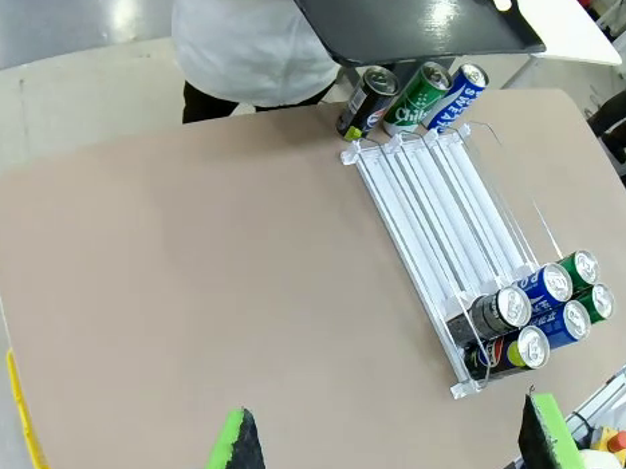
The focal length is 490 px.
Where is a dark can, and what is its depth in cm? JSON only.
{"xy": [497, 312], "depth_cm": 54.8}
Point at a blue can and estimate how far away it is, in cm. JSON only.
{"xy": [468, 81], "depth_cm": 68.1}
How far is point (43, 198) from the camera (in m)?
0.492
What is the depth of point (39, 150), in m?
1.354
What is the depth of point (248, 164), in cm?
61.7
